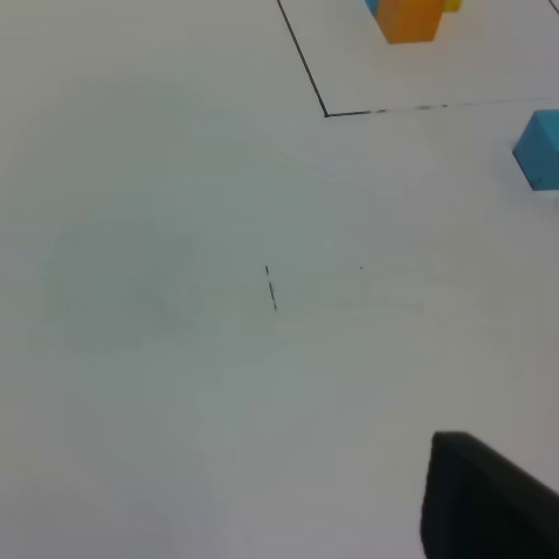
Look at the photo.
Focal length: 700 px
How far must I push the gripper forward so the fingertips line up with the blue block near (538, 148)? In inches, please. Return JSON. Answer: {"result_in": 14.9}
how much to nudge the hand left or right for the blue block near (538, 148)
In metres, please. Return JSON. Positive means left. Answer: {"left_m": -0.233}
